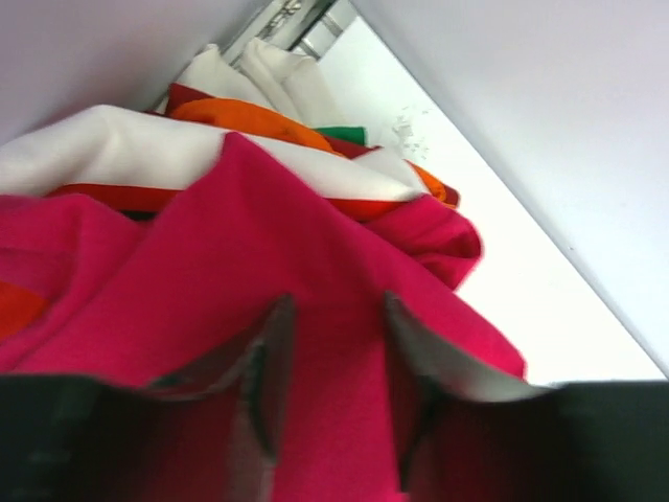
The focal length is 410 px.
the red cloth near column 159, row 292 lateral offset: 5.4 cm to the left
the red cloth near column 159, row 292 distance from lens: 12.5 cm
